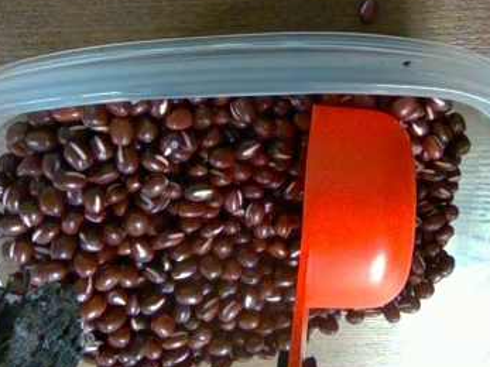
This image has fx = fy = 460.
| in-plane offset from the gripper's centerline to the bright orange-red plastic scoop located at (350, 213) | right: 11 mm / up: 7 mm |
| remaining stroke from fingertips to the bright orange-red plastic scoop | 24 mm |
